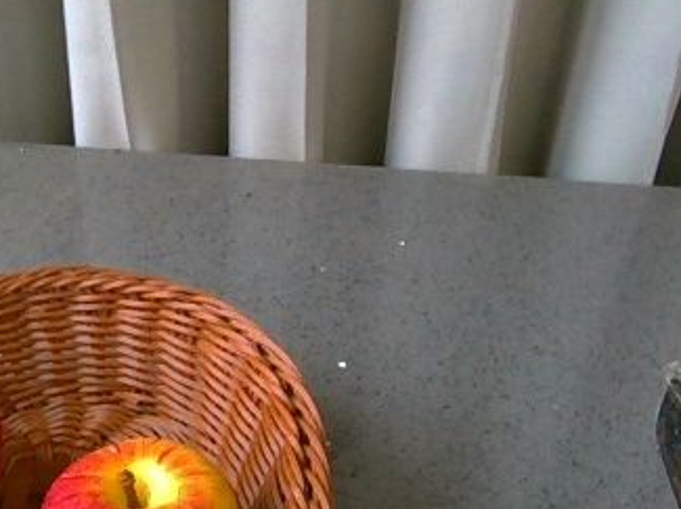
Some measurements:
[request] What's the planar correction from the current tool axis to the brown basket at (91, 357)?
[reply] 0.083 m left, 0.207 m down
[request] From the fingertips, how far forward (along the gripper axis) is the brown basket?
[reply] 0.260 m
